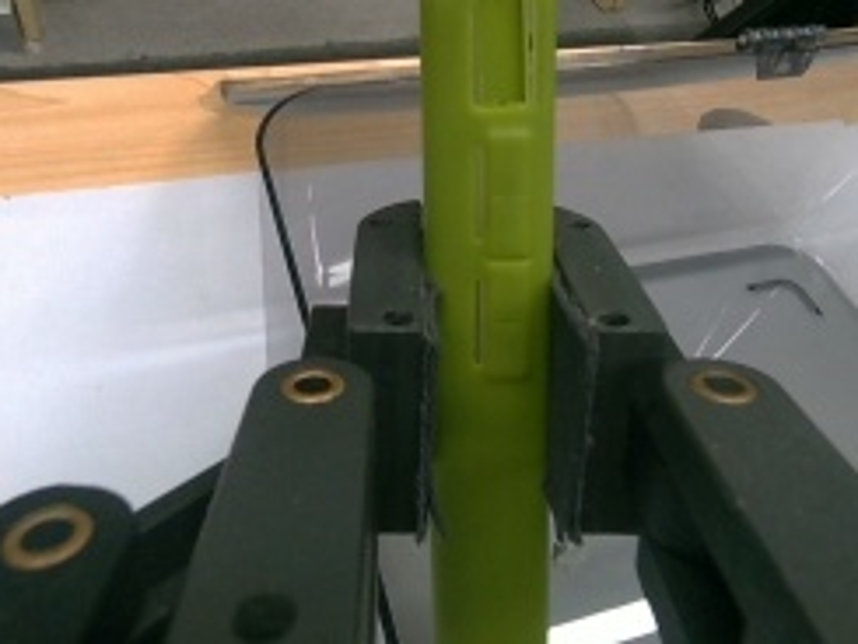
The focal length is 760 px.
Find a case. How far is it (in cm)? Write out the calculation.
Position in the image: (488, 155)
Edge pixels: (425, 224), (551, 224)
Size in pixels = 551 - 425 = 126 px
Real size ≈ 1.5 cm
Distance from the camera = focal length * real size / size in pixels = 760 * 1.5 / 126 = 9.0 cm
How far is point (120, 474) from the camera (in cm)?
21.5
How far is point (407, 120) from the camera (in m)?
0.203
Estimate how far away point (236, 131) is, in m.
0.344
